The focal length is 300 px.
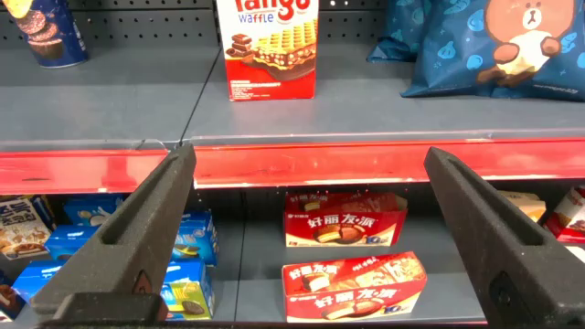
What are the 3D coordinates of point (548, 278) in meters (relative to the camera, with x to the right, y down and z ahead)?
(0.058, 0.026, 0.067)

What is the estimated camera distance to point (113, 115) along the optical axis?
0.327 m

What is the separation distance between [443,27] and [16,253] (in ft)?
2.984

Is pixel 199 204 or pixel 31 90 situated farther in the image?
pixel 199 204

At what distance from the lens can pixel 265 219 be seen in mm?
740

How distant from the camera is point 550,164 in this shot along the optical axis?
296 millimetres

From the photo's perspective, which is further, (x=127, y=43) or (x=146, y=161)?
(x=127, y=43)

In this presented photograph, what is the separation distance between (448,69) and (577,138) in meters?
0.136

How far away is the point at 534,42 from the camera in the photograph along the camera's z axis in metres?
0.300

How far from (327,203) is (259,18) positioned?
420mm

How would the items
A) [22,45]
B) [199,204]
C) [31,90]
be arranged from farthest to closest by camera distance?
[199,204], [22,45], [31,90]

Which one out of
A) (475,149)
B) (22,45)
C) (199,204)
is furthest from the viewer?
(199,204)

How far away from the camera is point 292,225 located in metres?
0.648

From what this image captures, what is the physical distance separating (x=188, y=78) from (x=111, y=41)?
0.214 meters

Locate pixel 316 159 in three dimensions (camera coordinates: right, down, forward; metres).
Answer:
(0.024, -0.004, 0.288)

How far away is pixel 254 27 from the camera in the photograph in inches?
12.29

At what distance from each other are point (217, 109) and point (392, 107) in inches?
7.79

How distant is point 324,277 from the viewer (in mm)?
506

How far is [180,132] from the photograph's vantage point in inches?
11.85

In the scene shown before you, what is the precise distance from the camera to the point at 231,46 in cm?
31.9

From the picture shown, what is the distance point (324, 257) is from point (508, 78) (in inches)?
18.98

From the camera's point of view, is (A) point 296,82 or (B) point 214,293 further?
(B) point 214,293

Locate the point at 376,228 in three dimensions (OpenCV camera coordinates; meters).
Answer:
(0.184, 0.140, 0.650)
